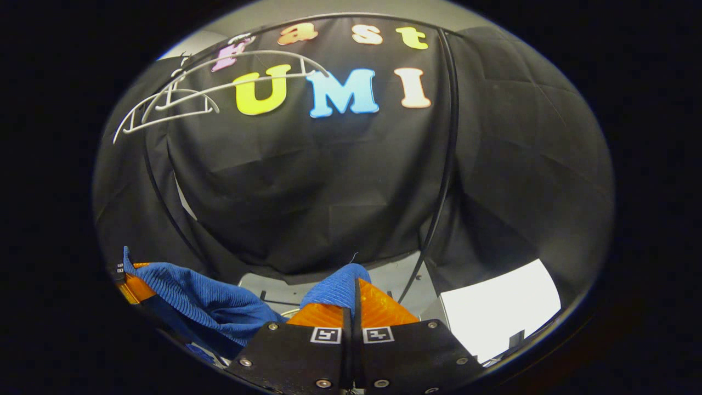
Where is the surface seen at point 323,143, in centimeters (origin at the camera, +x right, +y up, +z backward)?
(-14.0, 31.2, -77.3)

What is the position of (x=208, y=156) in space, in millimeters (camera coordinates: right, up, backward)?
(-736, 263, -638)

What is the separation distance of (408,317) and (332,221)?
0.842 m

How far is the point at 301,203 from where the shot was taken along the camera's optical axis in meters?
0.842

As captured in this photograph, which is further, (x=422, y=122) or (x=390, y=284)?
(x=390, y=284)

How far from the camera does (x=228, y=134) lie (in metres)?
0.640

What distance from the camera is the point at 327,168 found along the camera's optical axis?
0.817 metres

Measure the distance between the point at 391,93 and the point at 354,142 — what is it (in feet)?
1.166

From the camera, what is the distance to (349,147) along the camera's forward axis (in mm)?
803

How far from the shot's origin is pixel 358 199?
0.905m

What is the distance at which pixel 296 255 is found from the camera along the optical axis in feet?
3.110

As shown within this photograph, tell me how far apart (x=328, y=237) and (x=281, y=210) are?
0.301 meters

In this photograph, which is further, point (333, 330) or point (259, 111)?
point (259, 111)

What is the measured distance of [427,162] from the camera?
89.4cm

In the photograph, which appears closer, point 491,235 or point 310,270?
point 491,235

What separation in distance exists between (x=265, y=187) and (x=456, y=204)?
103.1 cm

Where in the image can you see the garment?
(208, 299)

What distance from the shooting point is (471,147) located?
2.206 ft
